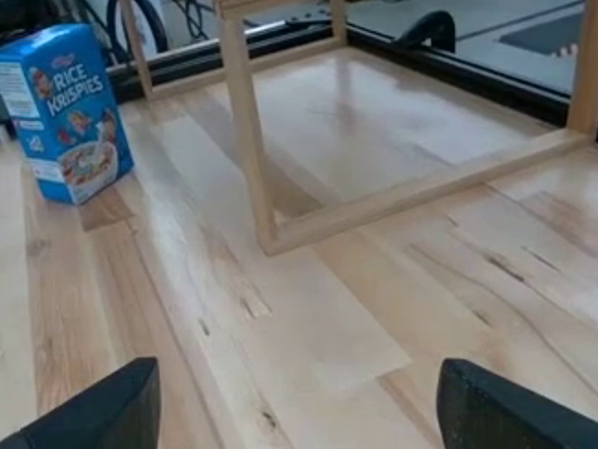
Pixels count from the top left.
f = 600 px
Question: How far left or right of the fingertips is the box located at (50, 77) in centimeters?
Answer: left: 15.6 cm

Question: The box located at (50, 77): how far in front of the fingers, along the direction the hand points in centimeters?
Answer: approximately 36.9 cm

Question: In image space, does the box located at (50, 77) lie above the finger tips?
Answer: yes

